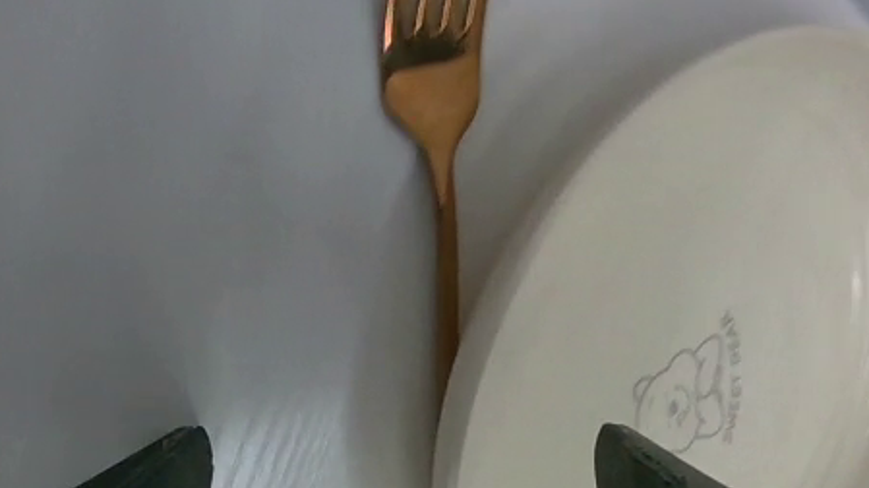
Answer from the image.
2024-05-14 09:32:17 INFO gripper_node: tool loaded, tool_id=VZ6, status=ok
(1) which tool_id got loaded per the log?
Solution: VZ6
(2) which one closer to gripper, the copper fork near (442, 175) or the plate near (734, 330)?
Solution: the copper fork
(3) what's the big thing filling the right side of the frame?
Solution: It's an off-white plate.
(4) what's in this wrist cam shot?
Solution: A copper-coloured fork lies on a pale grey surface next to an off-white plate with a small bear drawing, with two dark gripper tips at the bottom edge.
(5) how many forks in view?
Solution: Just one
